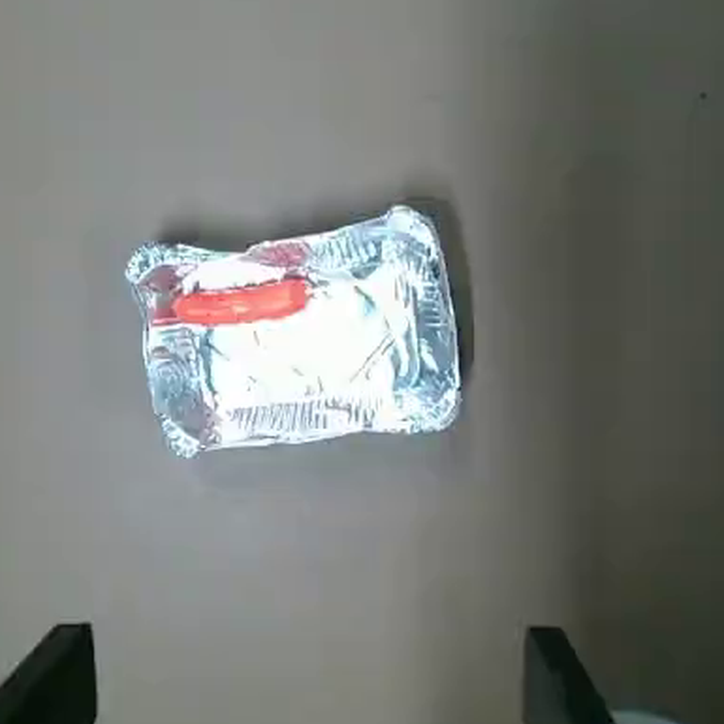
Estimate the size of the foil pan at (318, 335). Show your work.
True span ≈ 22.6 cm
Edges: (145, 360), (452, 313)
Span in pixels = sqrt((452 - 145)^2 + (360 - 313)^2) = 311 px
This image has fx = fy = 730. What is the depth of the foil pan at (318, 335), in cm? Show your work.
Distance = focal length * true span / span in pixels = 730 * 22.6 / 311 = 53.0 cm
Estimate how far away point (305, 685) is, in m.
0.623
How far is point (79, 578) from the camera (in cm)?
61.3
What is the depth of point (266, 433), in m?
0.545
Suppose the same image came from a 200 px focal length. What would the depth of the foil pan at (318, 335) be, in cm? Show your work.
Distance = focal length * true span / span in pixels = 200 * 22.6 / 311 = 14.5 cm
